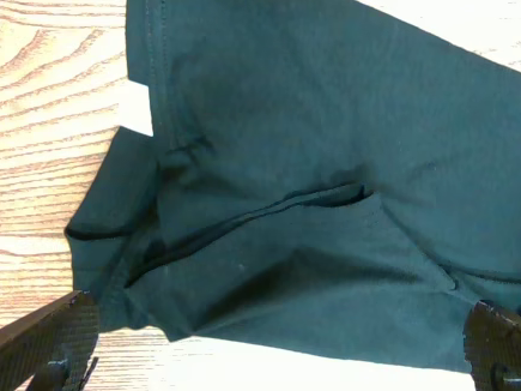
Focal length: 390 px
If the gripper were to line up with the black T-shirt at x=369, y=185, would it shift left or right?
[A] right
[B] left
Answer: A
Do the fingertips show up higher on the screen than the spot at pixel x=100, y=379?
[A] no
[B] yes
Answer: B
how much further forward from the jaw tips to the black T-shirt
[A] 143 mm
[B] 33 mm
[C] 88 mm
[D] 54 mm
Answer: A
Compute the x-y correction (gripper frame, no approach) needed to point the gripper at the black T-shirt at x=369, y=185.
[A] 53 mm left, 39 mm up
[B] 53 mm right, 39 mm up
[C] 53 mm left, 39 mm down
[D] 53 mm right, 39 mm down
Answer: D
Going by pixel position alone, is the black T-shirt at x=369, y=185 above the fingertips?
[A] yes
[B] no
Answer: A
